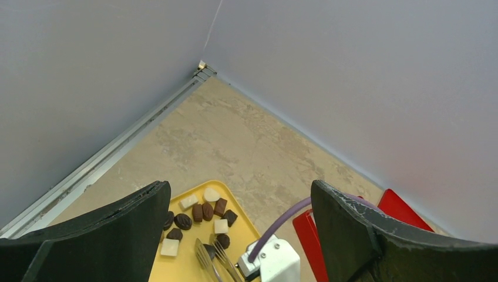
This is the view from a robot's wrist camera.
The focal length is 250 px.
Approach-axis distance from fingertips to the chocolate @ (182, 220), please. 12.8 cm
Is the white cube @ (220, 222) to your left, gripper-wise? yep
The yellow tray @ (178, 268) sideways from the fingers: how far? left by 11.9 cm
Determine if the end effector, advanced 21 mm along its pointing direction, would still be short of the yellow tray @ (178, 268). yep
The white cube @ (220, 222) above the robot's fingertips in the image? nope
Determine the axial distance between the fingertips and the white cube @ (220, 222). 13.6 cm
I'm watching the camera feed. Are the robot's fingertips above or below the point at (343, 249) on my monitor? above
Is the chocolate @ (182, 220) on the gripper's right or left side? left
